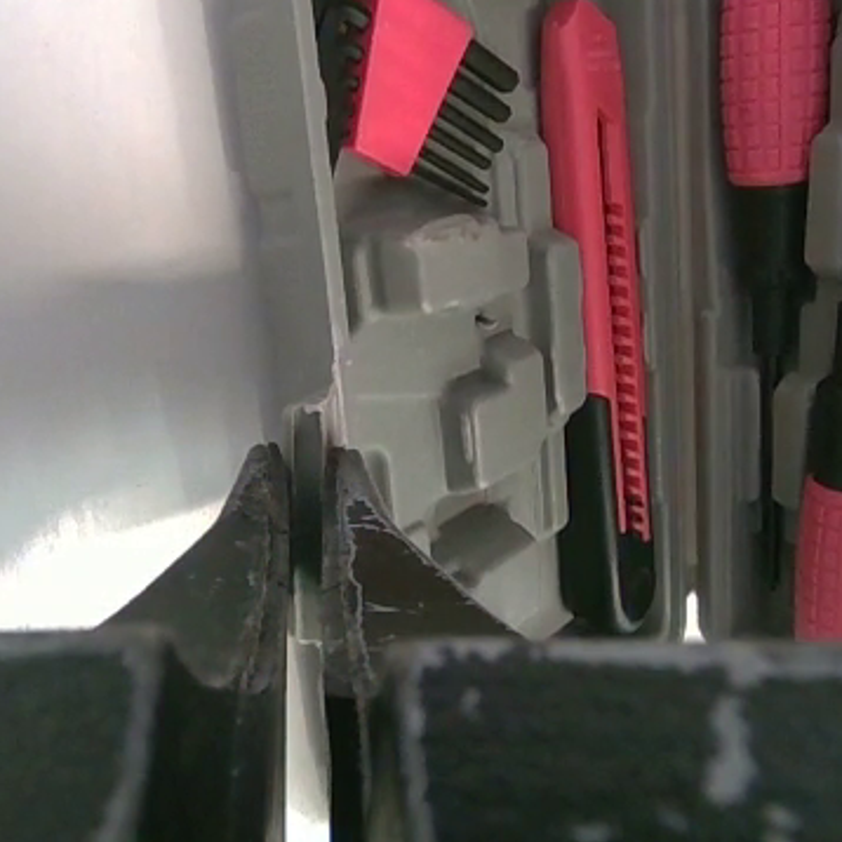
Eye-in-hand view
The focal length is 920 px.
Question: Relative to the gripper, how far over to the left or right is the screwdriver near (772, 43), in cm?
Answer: right 9.7 centimetres

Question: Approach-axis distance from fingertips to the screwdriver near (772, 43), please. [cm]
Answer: 9.0 centimetres

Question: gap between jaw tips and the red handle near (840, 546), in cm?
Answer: 12.5 centimetres

